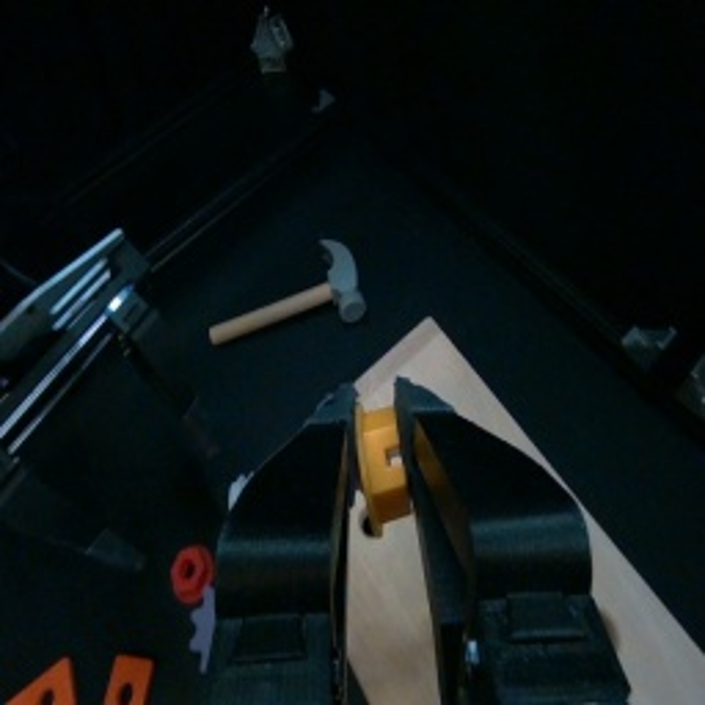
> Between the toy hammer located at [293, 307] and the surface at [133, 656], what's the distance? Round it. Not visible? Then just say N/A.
Around 26 centimeters, point to point.
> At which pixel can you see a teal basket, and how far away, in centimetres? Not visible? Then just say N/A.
N/A
